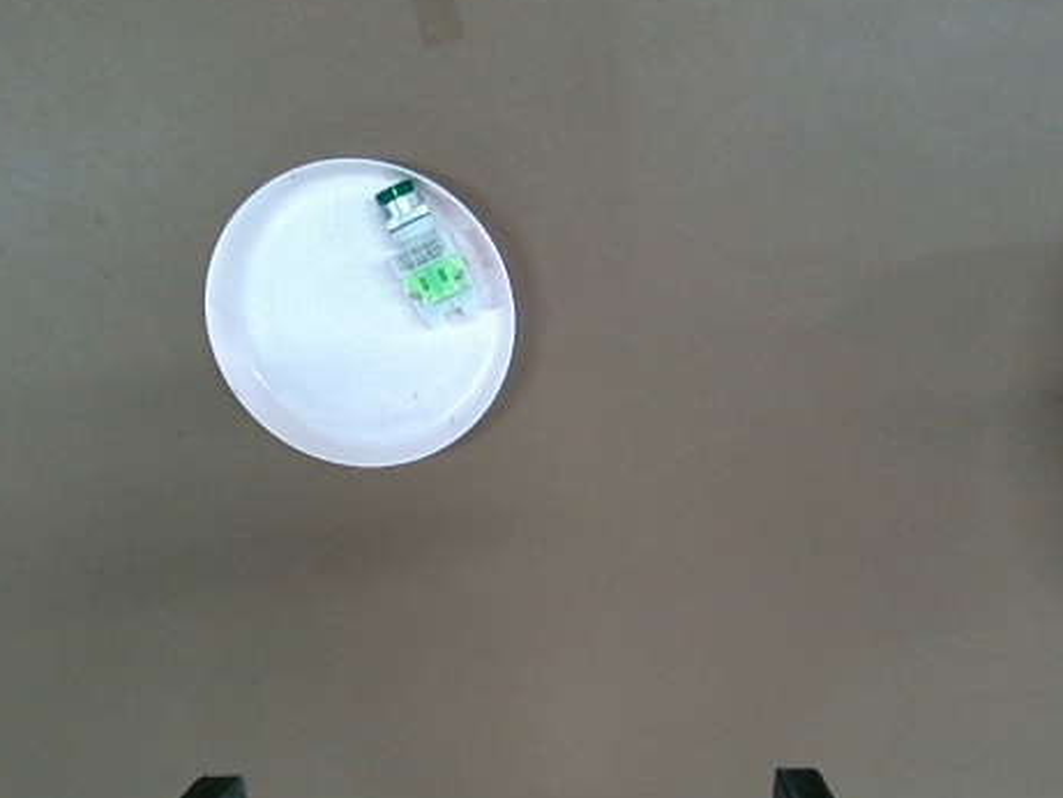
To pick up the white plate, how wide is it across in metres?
~0.185 meters.
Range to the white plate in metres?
~0.557 meters.
